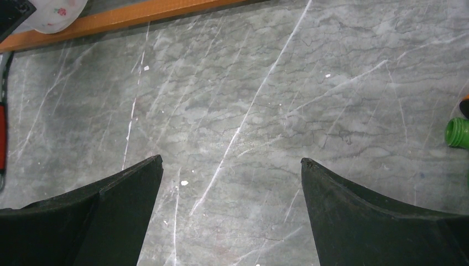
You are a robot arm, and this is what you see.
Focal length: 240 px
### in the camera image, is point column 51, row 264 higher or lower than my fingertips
Lower

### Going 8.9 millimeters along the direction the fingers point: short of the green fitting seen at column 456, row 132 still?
Yes

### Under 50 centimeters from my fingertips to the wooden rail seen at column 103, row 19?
Yes

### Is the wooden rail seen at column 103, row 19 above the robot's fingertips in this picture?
Yes

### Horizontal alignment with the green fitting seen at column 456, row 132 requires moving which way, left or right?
right

